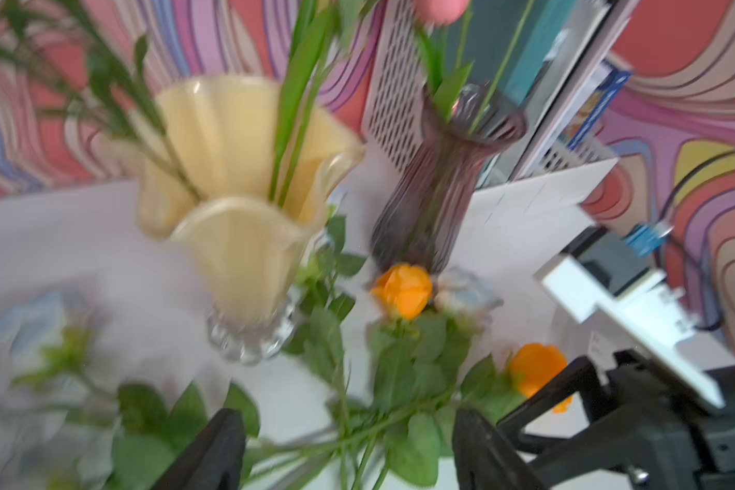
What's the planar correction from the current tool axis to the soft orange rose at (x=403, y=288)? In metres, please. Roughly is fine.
right: 0.06 m / down: 0.13 m
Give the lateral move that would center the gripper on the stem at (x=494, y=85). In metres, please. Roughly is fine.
right: 0.14 m
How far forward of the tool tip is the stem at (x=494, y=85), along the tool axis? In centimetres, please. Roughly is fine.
29 cm
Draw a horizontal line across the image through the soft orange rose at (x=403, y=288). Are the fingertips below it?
yes
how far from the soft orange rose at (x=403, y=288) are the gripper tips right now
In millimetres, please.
292 mm
